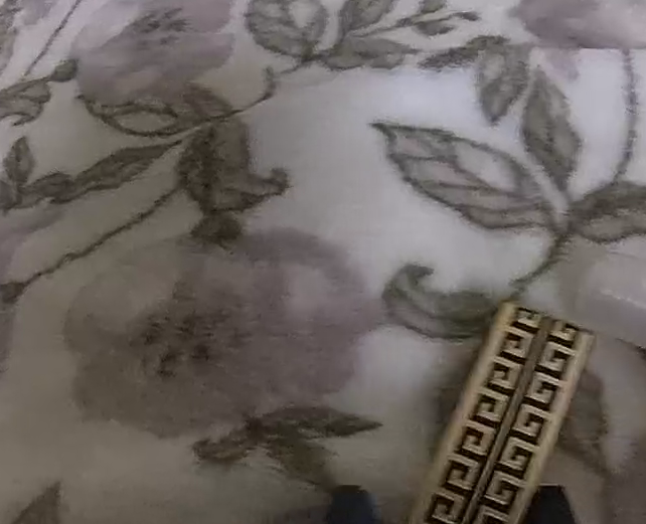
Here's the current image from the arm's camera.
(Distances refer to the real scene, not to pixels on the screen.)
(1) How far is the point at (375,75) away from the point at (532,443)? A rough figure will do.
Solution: 117 mm or so.
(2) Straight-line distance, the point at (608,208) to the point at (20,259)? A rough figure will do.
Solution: Approximately 163 mm.
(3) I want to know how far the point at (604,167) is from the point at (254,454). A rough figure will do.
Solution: 117 mm or so.
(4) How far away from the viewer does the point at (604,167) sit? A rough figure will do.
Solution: About 155 mm.
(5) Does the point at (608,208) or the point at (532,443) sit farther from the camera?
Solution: I think the point at (608,208).
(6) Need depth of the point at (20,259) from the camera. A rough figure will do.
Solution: Somewhere near 165 mm.
